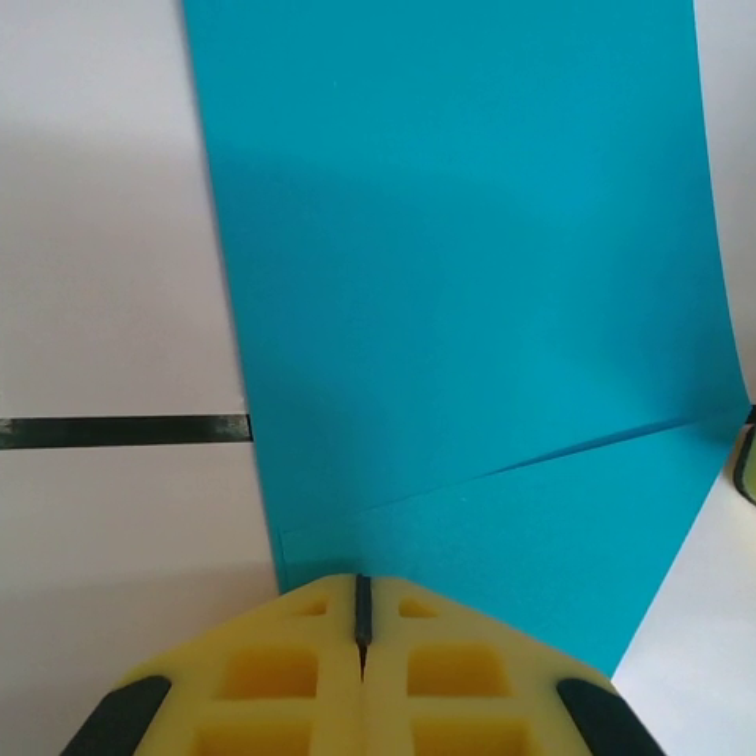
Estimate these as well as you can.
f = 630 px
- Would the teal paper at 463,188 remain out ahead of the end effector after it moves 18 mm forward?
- yes
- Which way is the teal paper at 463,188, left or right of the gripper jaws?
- right
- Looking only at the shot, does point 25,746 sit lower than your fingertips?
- yes
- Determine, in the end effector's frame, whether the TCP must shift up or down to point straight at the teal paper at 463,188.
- up
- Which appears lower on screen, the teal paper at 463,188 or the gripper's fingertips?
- the gripper's fingertips
